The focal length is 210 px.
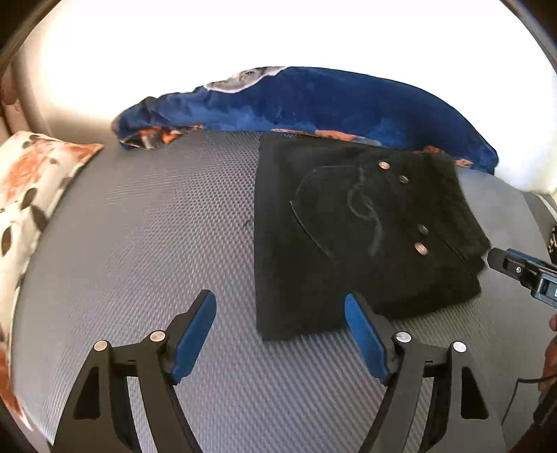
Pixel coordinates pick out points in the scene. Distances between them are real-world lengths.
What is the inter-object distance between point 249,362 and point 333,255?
113mm

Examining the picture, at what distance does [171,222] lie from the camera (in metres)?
0.22

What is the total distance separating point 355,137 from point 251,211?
0.674 feet

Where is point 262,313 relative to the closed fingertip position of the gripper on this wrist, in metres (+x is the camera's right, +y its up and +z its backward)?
(-0.012, -0.027, -0.032)

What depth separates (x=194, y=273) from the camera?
18.8 cm

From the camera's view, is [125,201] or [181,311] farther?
[125,201]

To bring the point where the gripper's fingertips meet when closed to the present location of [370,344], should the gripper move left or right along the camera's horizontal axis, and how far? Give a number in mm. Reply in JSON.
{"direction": "right", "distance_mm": 39}

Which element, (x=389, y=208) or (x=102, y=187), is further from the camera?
(x=102, y=187)

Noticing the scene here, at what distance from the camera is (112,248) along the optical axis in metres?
0.20

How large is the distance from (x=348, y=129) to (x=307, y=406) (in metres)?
0.34

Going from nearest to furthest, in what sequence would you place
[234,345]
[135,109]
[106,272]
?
[234,345], [106,272], [135,109]

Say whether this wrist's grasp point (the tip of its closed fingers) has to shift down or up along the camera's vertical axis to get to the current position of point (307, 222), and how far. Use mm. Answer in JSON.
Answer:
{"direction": "up", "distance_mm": 47}

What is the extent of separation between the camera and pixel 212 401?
125 mm

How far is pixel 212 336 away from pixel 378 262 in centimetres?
15.4

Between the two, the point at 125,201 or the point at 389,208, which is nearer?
the point at 389,208

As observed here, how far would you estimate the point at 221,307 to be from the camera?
17.1cm

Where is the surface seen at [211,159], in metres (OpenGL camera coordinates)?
(-0.096, 0.110, -0.284)

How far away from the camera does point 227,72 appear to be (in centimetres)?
29.7

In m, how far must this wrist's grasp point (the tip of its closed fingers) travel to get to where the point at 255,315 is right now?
0.05

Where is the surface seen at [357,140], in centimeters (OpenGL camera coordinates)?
(12.5, 15.1, -29.7)

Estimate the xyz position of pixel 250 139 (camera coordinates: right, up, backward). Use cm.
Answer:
(-4.2, 15.2, -31.1)

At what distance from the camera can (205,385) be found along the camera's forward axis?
5.20 inches

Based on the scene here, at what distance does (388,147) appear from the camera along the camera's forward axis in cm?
29.7

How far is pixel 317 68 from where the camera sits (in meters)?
0.25

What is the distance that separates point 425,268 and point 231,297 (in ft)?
0.59

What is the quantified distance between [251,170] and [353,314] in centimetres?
22.4

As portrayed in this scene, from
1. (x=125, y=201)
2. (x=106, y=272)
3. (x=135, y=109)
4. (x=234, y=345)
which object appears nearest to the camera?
(x=234, y=345)
